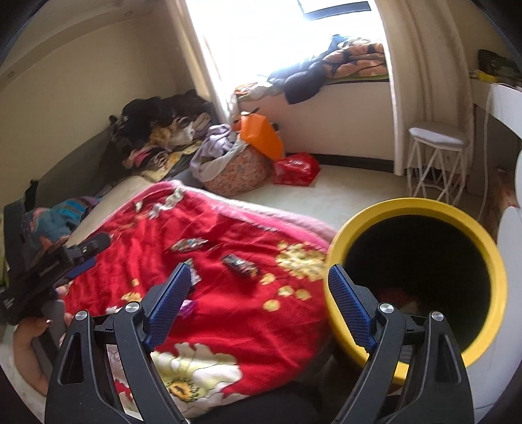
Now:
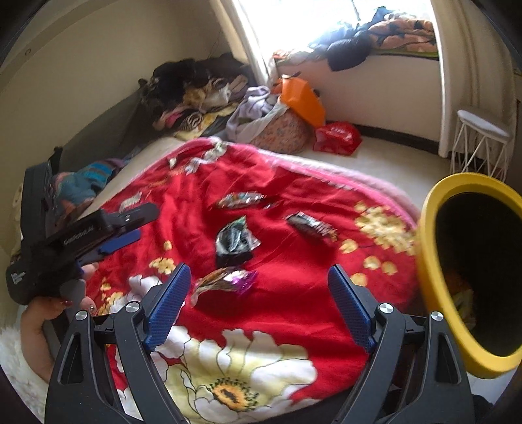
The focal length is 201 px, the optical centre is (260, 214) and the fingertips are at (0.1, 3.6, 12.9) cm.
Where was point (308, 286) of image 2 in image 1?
[232, 310]
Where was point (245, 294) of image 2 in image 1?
[189, 317]
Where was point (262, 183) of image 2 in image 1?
[206, 229]
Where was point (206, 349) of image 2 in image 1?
[163, 357]
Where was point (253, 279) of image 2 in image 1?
[194, 306]
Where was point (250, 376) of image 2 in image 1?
[192, 375]
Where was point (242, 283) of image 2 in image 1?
[186, 309]
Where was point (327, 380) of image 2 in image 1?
[250, 380]
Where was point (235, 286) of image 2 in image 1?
[181, 311]
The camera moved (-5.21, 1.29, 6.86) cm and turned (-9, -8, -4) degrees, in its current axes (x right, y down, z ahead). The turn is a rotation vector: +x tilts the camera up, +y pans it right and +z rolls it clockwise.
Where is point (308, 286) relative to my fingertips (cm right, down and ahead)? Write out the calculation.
Same point in image 1: (232, 310)
Lens distortion: too large to triangulate
Depth ≈ 17.3 cm
Right of the camera ≈ 4.5 cm
Down from the camera ≈ 6.7 cm
Offset = (right, down, depth) - fingertips = (4.5, 6.7, 17.3) - (0.1, 3.6, 12.9) = (4.4, 3.1, 4.4) cm
Would the fingertips close on that exact spot? no
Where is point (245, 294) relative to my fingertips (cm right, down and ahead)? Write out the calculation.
Same point in image 1: (189, 317)
Lens distortion: too large to triangulate
Depth ≈ 18.5 cm
Right of the camera ≈ -1.4 cm
Down from the camera ≈ 7.8 cm
Offset = (right, down, depth) - fingertips = (-1.4, 7.8, 18.5) - (0.1, 3.6, 12.9) = (-1.5, 4.2, 5.6) cm
Would the fingertips close on that exact spot? no
